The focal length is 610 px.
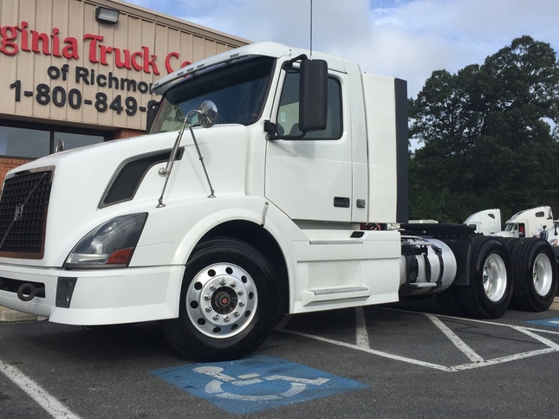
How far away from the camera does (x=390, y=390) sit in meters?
4.34

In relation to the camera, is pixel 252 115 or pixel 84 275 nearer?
pixel 84 275

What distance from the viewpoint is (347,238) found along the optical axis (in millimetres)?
6091

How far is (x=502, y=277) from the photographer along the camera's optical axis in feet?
26.7

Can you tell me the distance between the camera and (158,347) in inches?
226

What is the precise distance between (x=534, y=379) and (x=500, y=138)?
4735cm

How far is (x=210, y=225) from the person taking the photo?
491 cm

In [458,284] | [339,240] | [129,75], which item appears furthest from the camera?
[129,75]

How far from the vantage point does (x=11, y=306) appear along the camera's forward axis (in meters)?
5.00

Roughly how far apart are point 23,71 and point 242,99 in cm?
720

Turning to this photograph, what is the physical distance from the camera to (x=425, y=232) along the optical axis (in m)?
8.15

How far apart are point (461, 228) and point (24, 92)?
8.17 meters

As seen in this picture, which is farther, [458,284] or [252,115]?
[458,284]

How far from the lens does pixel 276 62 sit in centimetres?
559

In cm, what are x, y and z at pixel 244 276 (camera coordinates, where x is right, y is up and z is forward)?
(-29, -56, 509)

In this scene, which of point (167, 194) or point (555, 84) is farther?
point (555, 84)

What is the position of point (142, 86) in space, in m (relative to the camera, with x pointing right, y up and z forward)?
(-2.88, 2.60, 12.67)

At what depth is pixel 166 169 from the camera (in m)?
4.90

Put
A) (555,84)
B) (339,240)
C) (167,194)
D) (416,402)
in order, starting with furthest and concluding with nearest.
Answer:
(555,84), (339,240), (167,194), (416,402)

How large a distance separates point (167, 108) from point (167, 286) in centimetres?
252

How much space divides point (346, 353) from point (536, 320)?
355 cm

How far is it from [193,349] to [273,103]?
7.46 ft

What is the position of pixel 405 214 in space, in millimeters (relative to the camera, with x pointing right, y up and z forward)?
(1385, -51, 6728)
